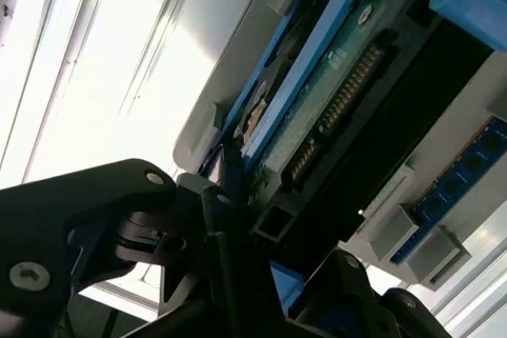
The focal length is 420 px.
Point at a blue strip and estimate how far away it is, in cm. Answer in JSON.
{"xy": [500, 134], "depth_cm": 24.1}
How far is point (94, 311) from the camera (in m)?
1.377
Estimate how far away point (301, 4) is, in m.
0.190
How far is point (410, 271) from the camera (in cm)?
30.8
